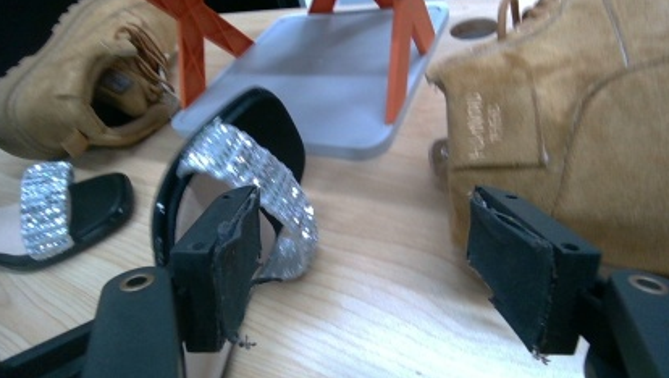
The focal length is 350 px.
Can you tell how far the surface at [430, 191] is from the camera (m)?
That's 0.240 metres.
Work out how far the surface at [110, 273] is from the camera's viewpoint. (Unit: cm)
Roughly 25.9 centimetres.
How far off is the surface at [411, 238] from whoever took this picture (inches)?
It's about 8.6 inches away.
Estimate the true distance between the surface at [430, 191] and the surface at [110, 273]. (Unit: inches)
Somewhere around 9.5 inches.
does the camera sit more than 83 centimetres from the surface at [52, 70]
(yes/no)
No.
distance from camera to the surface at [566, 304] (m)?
I'd estimate 0.068 metres.
